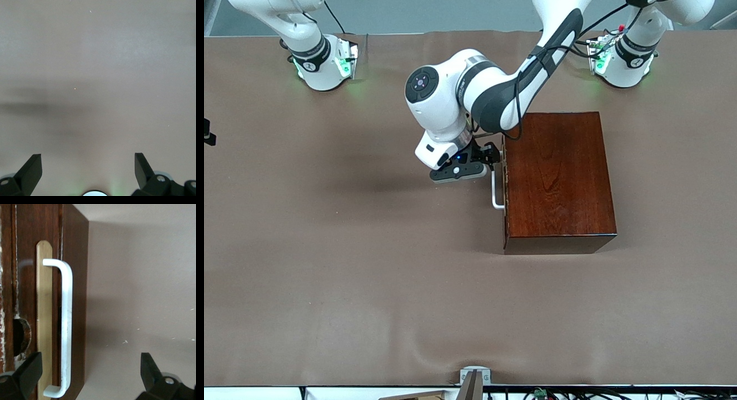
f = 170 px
The fingertips would draw level with the handle seen at x=65, y=322 after a forward move of 1.3in.
Relative to where the jaws point in the wrist view, the handle seen at x=65, y=322 is 1.2in up.
Laterally, the handle seen at x=65, y=322 lies away from the gripper tips by 1.2in to the left.
